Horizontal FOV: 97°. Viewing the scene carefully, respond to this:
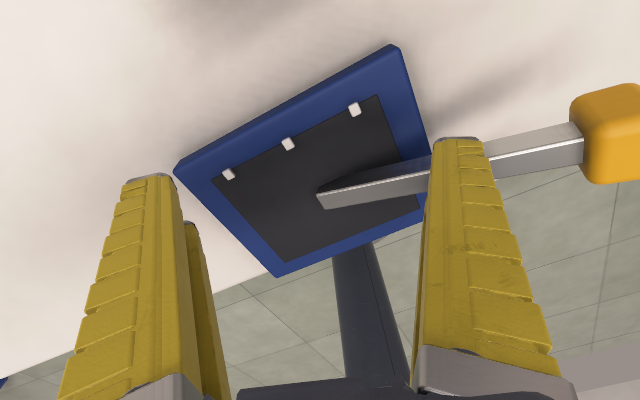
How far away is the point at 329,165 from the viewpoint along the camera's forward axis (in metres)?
0.188

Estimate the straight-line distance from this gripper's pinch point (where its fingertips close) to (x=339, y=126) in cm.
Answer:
5.1

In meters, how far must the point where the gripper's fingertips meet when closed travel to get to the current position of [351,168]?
0.054

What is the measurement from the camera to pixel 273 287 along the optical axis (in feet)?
5.009

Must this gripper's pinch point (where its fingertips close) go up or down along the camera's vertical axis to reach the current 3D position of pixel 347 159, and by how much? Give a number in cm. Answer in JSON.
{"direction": "up", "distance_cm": 2.2}

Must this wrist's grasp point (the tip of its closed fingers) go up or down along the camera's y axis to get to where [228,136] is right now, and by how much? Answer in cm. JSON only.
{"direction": "up", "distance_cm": 3.6}

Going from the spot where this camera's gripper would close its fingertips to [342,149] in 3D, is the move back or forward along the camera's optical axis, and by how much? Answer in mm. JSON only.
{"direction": "forward", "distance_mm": 35}

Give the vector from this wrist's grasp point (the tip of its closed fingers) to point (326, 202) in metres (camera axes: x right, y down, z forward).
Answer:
(0.011, 0.006, 0.047)

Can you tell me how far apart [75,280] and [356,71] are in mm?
313

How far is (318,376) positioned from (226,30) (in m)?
2.524

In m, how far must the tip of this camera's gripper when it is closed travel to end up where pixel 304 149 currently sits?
0.043

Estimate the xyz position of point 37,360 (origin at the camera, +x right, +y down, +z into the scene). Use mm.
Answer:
(-349, 198, 350)

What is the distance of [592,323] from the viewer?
6.432ft

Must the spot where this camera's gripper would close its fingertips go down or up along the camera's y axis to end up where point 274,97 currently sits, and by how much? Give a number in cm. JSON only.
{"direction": "up", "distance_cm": 6.0}

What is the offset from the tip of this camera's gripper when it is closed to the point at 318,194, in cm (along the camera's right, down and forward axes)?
(0.6, 0.1, 4.5)

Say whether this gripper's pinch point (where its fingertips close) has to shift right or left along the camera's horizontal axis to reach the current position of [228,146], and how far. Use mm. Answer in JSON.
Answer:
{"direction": "left", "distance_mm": 51}

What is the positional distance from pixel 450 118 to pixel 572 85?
3.10 inches

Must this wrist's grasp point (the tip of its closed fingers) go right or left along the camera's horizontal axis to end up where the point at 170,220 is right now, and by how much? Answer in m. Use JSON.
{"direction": "left", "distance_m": 0.047}

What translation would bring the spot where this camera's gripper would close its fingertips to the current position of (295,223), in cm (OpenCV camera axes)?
(-1.2, 2.2, 6.9)

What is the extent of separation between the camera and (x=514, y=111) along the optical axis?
0.637 feet
